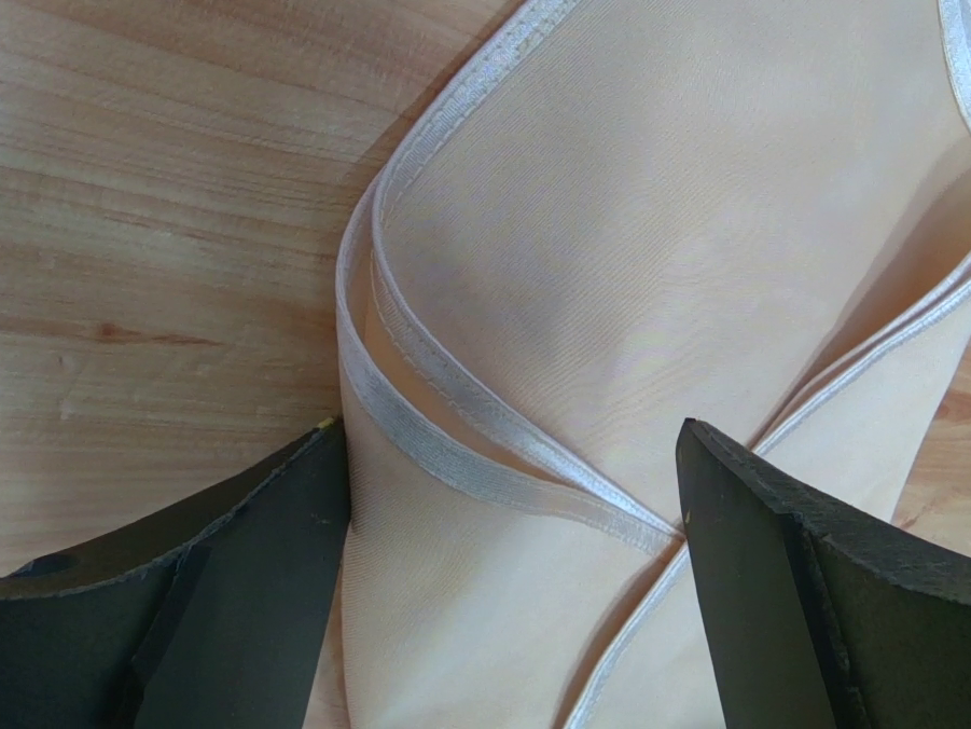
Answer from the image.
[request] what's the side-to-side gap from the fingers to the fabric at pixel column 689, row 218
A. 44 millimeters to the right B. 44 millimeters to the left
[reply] A
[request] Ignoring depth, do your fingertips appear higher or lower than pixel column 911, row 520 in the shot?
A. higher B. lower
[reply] A
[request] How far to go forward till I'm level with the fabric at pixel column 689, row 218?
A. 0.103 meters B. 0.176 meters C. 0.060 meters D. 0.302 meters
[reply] C
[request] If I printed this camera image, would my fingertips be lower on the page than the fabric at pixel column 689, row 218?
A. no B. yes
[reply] B
